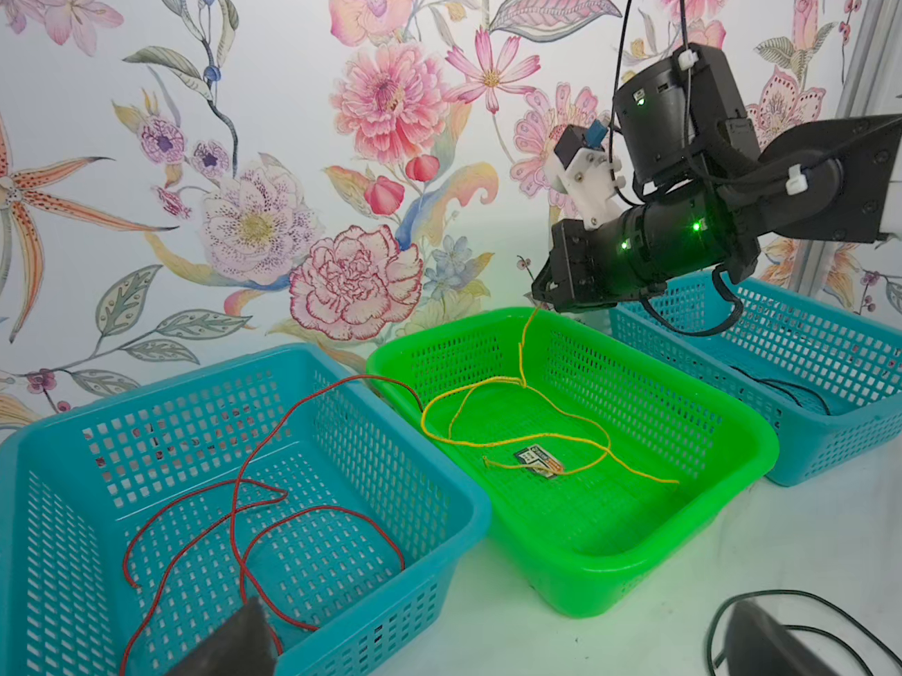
Horizontal alignment with the small paper tag requires moving which way, left or right? Use a full sentence. -> To line up with the small paper tag, the gripper must shift right.
Forward distance along the gripper's axis, fingertips to the green basket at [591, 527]? Use a full sentence. -> In the gripper's forward direction, the gap from the tips to the green basket measures 25.8cm.
Looking down from my wrist, is the green basket off to my left? -> No.
Distance the end effector must still advance to come level with the small paper tag? Use a full sentence. -> To be level with the small paper tag, the gripper must still advance 34.9cm.
